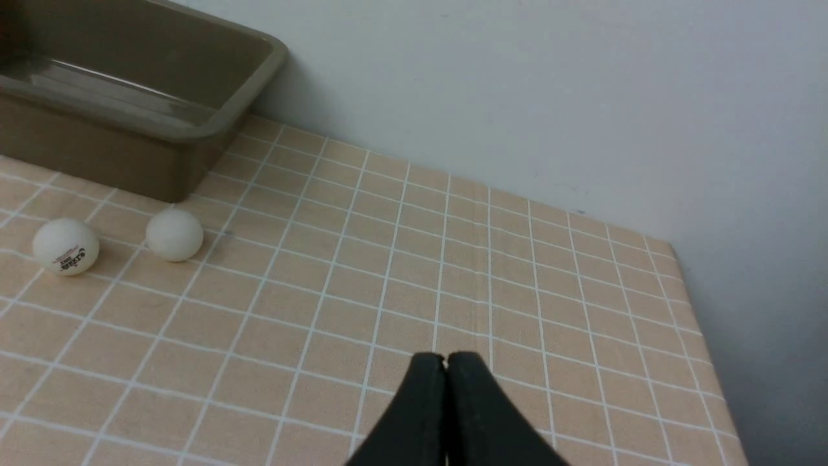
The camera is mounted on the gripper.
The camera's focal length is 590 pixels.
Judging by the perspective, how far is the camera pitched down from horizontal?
~37°.

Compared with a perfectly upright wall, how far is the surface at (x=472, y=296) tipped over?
~90°.

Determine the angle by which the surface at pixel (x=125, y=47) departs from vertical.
~3°.

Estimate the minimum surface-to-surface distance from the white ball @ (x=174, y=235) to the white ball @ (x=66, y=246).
~3.3 cm.

